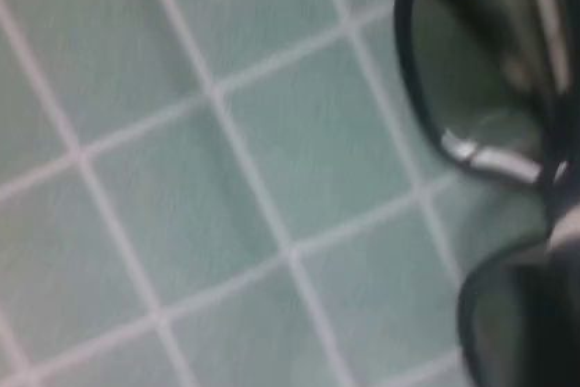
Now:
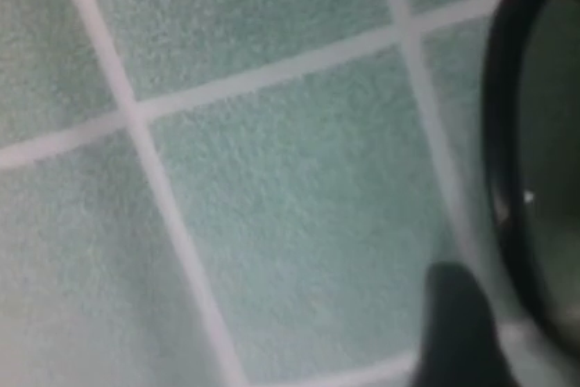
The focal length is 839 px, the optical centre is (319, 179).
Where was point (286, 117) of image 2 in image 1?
[293, 80]
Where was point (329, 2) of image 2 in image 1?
[308, 16]
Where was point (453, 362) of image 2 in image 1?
on the gripper
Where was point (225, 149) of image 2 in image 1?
[263, 102]
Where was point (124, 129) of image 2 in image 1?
[208, 100]
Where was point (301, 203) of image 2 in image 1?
[308, 126]
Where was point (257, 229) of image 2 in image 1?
[285, 145]
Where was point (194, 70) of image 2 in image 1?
[243, 61]
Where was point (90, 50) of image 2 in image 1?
[188, 58]
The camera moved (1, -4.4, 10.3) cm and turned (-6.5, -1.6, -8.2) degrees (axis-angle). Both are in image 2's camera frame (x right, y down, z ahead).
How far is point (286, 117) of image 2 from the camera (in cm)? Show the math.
Same point in image 1: (293, 80)
Lens distortion: small
Corrected for the turn = (293, 80) rotated by (6.5, 1.6, 8.2) degrees = (338, -19)
Disparity in y = -19 - 117 = -136 px
Pixels from centre = -19 - 179 = -198 px
Depth = (focal length × move down - pixels from centre × move ahead) / disparity = (839 × (-4.4) - (-198) × 10.3) / (-136) = (-3691.6 - (-2039.4)) / (-136) = -1652.2 / (-136) = 12.1 cm
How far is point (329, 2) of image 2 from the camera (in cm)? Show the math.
Same point in image 1: (308, 16)
Lens distortion: small
Corrected for the turn = (308, 16) rotated by (6.5, 1.6, 8.2) degrees = (362, -83)
Disparity in y = -83 - 2 = -85 px
Pixels from centre = -83 - 179 = -262 px
Depth = (focal length × move down - pixels from centre × move ahead) / disparity = (839 × (-4.4) - (-262) × 10.3) / (-85) = (-3691.6 - (-2698.6)) / (-85) = -993 / (-85) = 11.7 cm
